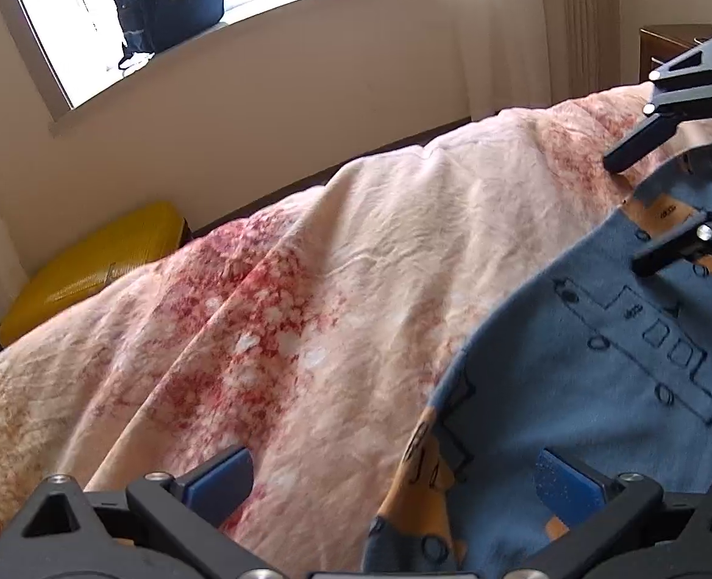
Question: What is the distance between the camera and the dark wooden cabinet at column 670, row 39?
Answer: Maybe 723 millimetres.

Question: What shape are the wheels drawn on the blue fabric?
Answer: The drawn wheels are round.

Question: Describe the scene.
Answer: A bed is covered with a cream and pink patterned bedspread, and a blue cloth with vehicle drawings lies on top. Black gripper parts reach in from the bottom and the right. Behind the bed are a plain wall, a window, a curtain and a yellow object.

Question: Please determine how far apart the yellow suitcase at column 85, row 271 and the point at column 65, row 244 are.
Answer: roughly 288 millimetres

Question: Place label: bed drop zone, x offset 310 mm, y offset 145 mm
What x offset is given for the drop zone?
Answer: The x offset is 310 mm.

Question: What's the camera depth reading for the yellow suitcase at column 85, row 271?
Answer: I'd estimate 1123 millimetres.

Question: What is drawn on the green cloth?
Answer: The cloth is blue, with vehicle drawings.

